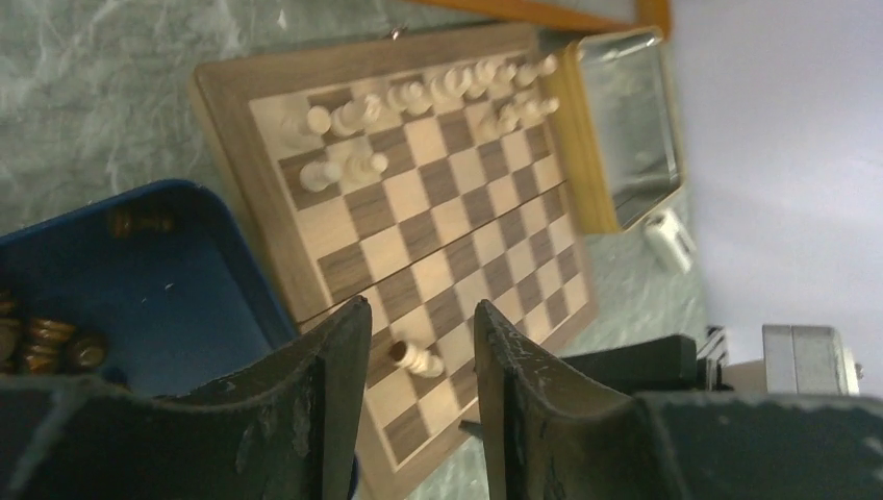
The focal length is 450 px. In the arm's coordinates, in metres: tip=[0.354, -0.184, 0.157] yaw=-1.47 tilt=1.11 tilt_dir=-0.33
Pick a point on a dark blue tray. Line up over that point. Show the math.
Dark blue tray: pixel (170, 291)
Going straight down, the gripper lands at: (279, 294)
Offset right in the picture ~ -0.050 m
Offset up in the picture ~ 0.002 m
Picture right, in the arm's axes = (cos(yaw), sin(yaw)) = (cos(-1.47), sin(-1.47)) = (0.101, -0.995)
Picture up, in the arm's axes = (-sin(yaw), cos(yaw)) = (0.995, 0.101)
Move = offset right * picture right + offset up * picture up = -0.050 * (0.101, -0.995) + 0.002 * (0.995, 0.101) = (-0.003, 0.050) m
New position = tip + move = (0.354, -0.184) + (-0.003, 0.050) = (0.351, -0.134) m
Length of the move = sqrt((-0.003)**2 + 0.050**2) = 0.050 m
Lined up to begin with (within 0.02 m)? 0.050 >= 0.02, so no
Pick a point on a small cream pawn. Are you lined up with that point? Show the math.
Small cream pawn: pixel (320, 174)
Going straight down, the gripper lands at: (279, 294)
Offset right in the picture ~ 0.013 m
Offset up in the picture ~ 0.066 m
Picture right, in the arm's axes = (cos(yaw), sin(yaw)) = (cos(-1.47), sin(-1.47)) = (0.101, -0.995)
Picture up, in the arm's axes = (-sin(yaw), cos(yaw)) = (0.995, 0.101)
Move = offset right * picture right + offset up * picture up = 0.013 * (0.101, -0.995) + 0.066 * (0.995, 0.101) = (0.067, -0.006) m
New position = tip + move = (0.354, -0.184) + (0.067, -0.006) = (0.421, -0.190) m
Length of the move = sqrt(0.067**2 + (-0.006)**2) = 0.067 m
Lined up (within 0.02 m)? 0.067 >= 0.02, so no
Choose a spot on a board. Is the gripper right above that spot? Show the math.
Board: pixel (449, 234)
Going straight down, the gripper lands at: (279, 294)
Offset right in the picture ~ 0.122 m
Offset up in the picture ~ 0.042 m
Picture right, in the arm's axes = (cos(yaw), sin(yaw)) = (cos(-1.47), sin(-1.47)) = (0.101, -0.995)
Picture up, in the arm's axes = (-sin(yaw), cos(yaw)) = (0.995, 0.101)
Move = offset right * picture right + offset up * picture up = 0.122 * (0.101, -0.995) + 0.042 * (0.995, 0.101) = (0.054, -0.117) m
New position = tip + move = (0.354, -0.184) + (0.054, -0.117) = (0.408, -0.301) m
Length of the move = sqrt(0.054**2 + (-0.117)**2) = 0.129 m
Lined up (within 0.02 m)? 0.129 >= 0.02, so no
